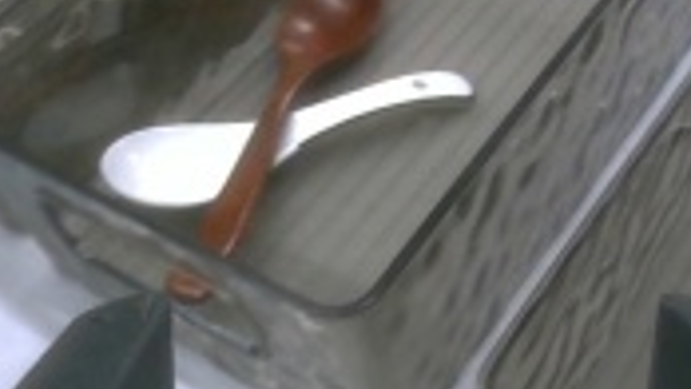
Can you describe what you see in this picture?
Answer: A blurry view from above shows a translucent grey container with a reddish-brown spoon lying across a white spoon, and two dark gripper fingers at the bottom edge.
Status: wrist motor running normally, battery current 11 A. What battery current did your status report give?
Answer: The reported battery current is 11 A.
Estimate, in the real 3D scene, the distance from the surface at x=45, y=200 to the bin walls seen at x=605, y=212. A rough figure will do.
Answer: 6 in
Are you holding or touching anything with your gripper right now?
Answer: No, the gripper's fingers look open and nothing appears to be held between them.
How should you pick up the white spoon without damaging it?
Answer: Move the brown spoon lying across it first, then grip the white handle gently in case it is brittle.
